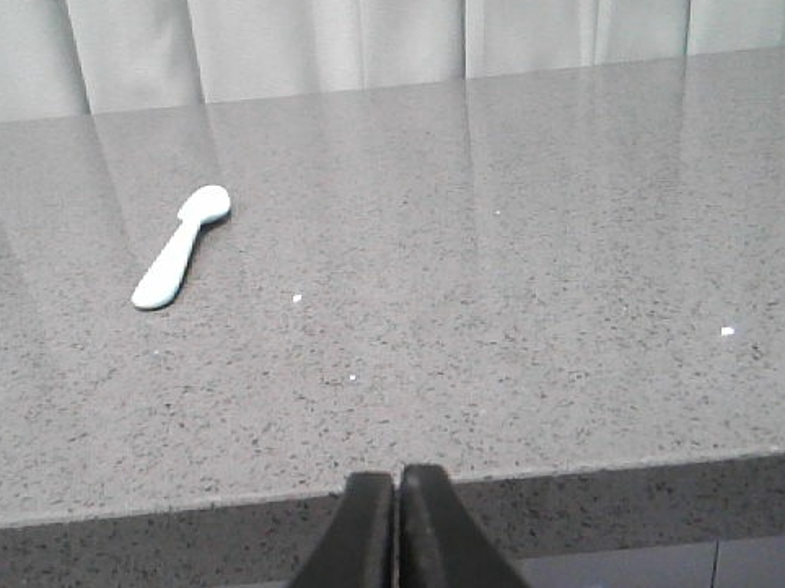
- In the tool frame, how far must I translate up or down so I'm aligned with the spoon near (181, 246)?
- 6.1 centimetres down
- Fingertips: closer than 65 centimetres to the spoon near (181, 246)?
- Yes
